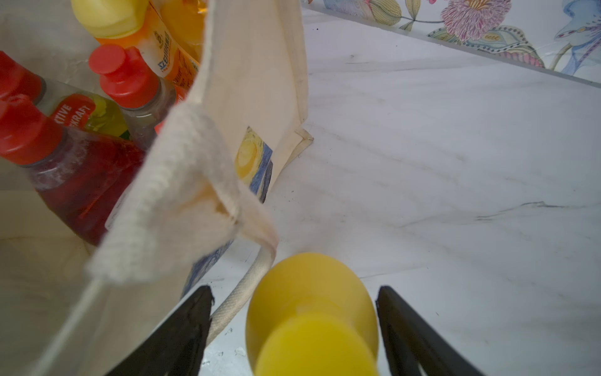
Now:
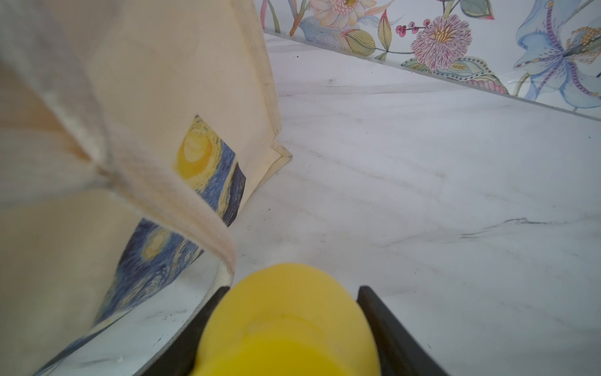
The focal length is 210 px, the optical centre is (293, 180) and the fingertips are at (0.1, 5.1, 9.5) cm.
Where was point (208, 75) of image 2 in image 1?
[256, 90]
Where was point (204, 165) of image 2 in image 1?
[250, 166]
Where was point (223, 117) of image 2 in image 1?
[265, 122]
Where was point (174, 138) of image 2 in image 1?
[233, 150]
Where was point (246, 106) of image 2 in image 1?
[281, 105]
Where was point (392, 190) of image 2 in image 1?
[410, 173]
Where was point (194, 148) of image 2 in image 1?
[244, 154]
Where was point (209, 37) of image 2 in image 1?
[259, 56]
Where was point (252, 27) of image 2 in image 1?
[295, 35]
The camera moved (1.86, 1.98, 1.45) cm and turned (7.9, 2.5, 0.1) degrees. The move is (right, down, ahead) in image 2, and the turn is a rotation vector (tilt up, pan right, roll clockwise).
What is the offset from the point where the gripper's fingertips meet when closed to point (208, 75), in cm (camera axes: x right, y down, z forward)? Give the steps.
In image 1: (256, 90)
Lens distortion: small
With the camera's turn undone = (256, 90) rotated by (-7.9, -2.5, -0.1) degrees = (248, 122)
Disparity in y = 122 - 75 = 47 px
Pixels from centre = 122 - 180 = -58 px
Depth = (focal length · move down - pixels from centre · move ahead) / disparity = (210 · 1.98 - (-58) · 1.45) / 47 = (415.8 - (-84.1)) / 47 = 499.9 / 47 = 10.6 cm
Right of the camera ≈ -4.3 cm
Down from the camera ≈ -4.9 cm
From the fingertips = (right, down, depth) - fingertips = (-4.3, -4.9, 10.6) - (0.1, 5.1, 9.5) = (-4.4, -10.0, 1.1) cm
Between the fingers? no
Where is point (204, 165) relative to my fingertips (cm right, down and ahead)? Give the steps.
In image 1: (250, 166)
Lens distortion: small
With the camera's turn undone = (250, 166) rotated by (-7.9, -2.5, -0.1) degrees = (240, 195)
Disparity in x = 240 - 204 = 36 px
Pixels from centre = 240 - 293 = -53 px
Depth = (focal length · move right - pixels from centre · move ahead) / disparity = (210 · 1.86 - (-53) · 1.45) / 36 = (390.6 - (-76.85)) / 36 = 467.45 / 36 = 13.0 cm
Right of the camera = (x - centre x) · depth / focal length = (204 - 293) · 13.0 / 210 = -5.5 cm
Down from the camera = (y - centre y) · depth / focal length = (165 - 180) · 13.0 / 210 = -0.9 cm
From the fingertips = (right, down, depth) - fingertips = (-5.5, -0.9, 13.0) - (0.1, 5.1, 9.5) = (-5.6, -6.0, 3.5) cm
Between the fingers? no
